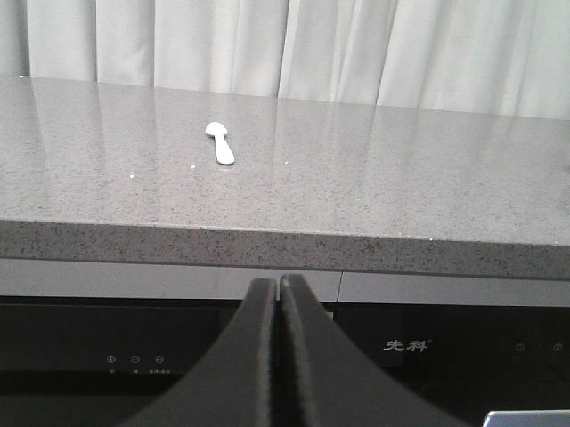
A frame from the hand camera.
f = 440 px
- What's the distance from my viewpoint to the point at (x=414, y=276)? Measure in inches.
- The camera is 18.0 inches from the point at (x=414, y=276).
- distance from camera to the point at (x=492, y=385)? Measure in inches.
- I'd say 21.0 inches.
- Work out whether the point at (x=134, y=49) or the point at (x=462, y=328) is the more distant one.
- The point at (x=134, y=49) is deeper.
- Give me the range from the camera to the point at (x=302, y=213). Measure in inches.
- Roughly 17.7 inches.
